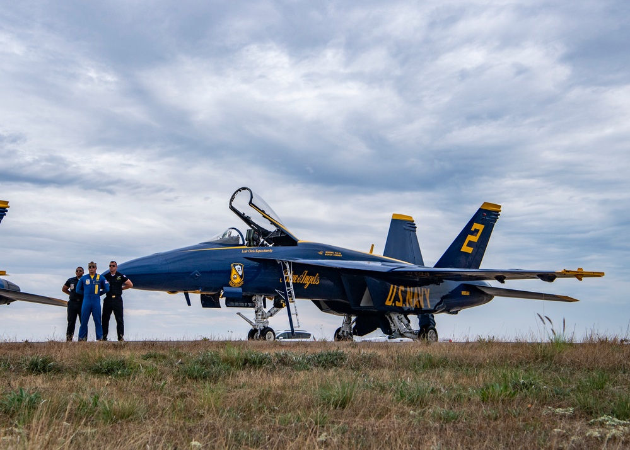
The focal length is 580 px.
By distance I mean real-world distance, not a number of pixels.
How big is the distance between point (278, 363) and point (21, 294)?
31.9 feet

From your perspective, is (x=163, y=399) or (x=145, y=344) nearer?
(x=163, y=399)

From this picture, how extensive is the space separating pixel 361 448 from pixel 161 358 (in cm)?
533

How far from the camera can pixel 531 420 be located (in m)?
5.21

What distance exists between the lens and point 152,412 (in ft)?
17.5

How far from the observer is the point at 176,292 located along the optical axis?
1619 centimetres

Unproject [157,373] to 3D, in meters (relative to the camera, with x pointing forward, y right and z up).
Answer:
(7.25, -1.96, -1.86)

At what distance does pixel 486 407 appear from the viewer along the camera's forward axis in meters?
5.67

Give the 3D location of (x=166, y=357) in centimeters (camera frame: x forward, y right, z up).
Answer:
(913, -233, -208)

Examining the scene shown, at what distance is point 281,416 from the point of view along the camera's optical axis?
16.4 ft

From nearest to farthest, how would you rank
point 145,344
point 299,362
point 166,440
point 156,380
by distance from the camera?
point 166,440 < point 156,380 < point 299,362 < point 145,344

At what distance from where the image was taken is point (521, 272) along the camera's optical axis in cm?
1822

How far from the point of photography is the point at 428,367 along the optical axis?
27.9ft

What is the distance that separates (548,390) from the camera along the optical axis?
6.38m

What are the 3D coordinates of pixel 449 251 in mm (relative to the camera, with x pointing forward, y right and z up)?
(23422, 5452, -1057)

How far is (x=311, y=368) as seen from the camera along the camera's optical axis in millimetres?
8258

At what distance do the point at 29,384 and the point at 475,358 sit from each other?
6279 mm

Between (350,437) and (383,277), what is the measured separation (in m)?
14.7

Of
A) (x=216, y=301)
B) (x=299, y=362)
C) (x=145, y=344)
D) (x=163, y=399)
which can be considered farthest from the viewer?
(x=216, y=301)

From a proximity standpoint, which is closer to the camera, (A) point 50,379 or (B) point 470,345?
(A) point 50,379

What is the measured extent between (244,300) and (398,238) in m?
10.4

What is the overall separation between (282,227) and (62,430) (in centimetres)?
1346
